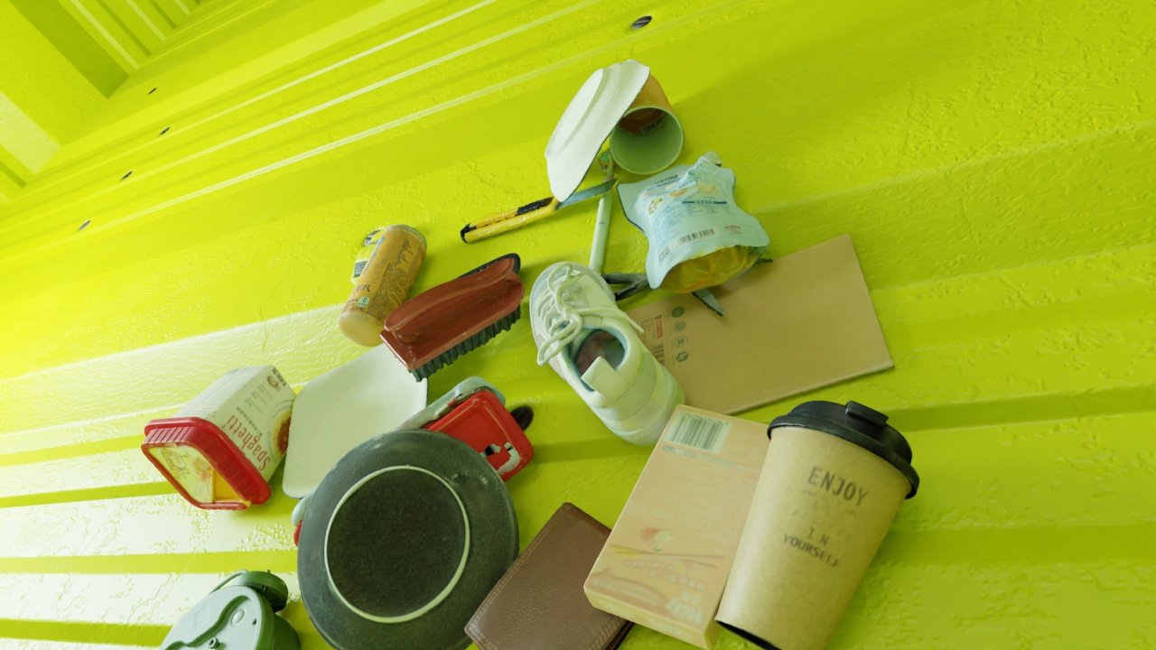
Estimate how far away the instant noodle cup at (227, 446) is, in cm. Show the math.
Opposite edges: (141, 443), (288, 443)
Actual size: about 15.0 cm
Size in the image = 288 - 141 = 147 px
Focal length: about 830 px
Depth = focal length * actual size / size in the image = 830 * 15.0 / 147 = 84.7 cm
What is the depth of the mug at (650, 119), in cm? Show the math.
Opposite edges: (663, 90), (614, 162)
Actual size: about 9.6 cm
Size in the image = sqrt((663 - 614)^2 + (162 - 90)^2) = 87 px
Depth = focal length * actual size / size in the image = 830 * 9.6 / 87 = 91.6 cm
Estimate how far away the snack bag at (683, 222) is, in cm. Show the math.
Opposite edges: (646, 275), (766, 232)
Actual size: about 11.7 cm
Size in the image = sqrt((766 - 646)^2 + (275 - 232)^2) = 127 px
Depth = focal length * actual size / size in the image = 830 * 11.7 / 127 = 76.5 cm
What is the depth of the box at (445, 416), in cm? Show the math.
Opposite edges: (290, 519), (532, 445)
Actual size: about 21.6 cm
Size in the image = sqrt((532 - 290)^2 + (519 - 445)^2) = 253 px
Depth = focal length * actual size / size in the image = 830 * 21.6 / 253 = 70.9 cm
